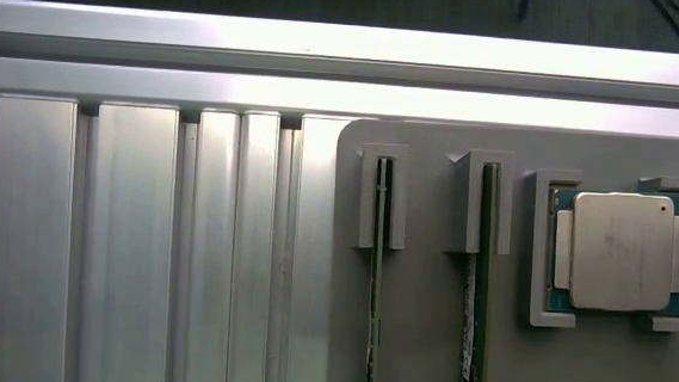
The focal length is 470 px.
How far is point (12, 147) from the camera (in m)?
0.18
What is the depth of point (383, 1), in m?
1.04
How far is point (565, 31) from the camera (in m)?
1.06
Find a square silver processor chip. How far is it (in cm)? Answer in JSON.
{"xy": [623, 230], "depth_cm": 17.0}
